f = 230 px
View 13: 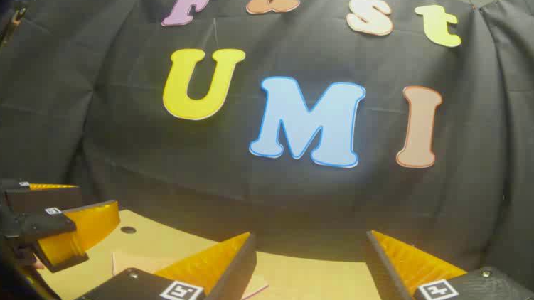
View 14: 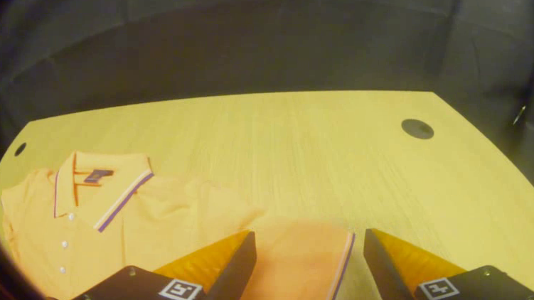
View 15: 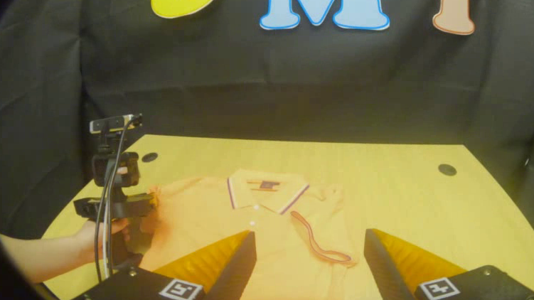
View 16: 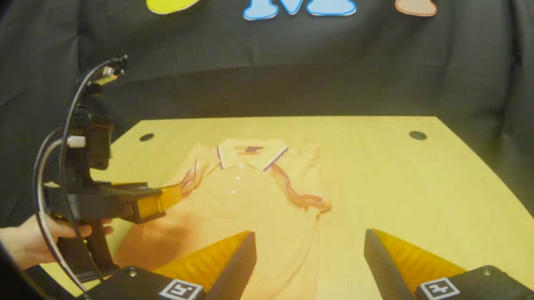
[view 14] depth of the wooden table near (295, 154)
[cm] 26.1
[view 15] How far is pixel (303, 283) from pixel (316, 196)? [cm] 20.8
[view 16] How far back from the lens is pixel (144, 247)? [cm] 31.9
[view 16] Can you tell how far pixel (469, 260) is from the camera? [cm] 20.0
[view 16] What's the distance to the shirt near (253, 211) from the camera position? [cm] 38.9
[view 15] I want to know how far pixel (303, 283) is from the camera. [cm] 28.0
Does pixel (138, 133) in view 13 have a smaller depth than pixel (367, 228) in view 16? No
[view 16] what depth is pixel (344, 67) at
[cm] 62.6
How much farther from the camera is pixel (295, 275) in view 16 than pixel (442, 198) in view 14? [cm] 9.0
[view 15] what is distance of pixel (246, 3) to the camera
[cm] 50.3
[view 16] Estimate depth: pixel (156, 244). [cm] 32.7
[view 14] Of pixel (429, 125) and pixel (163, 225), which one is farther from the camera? pixel (429, 125)
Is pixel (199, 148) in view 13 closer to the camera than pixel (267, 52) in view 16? No
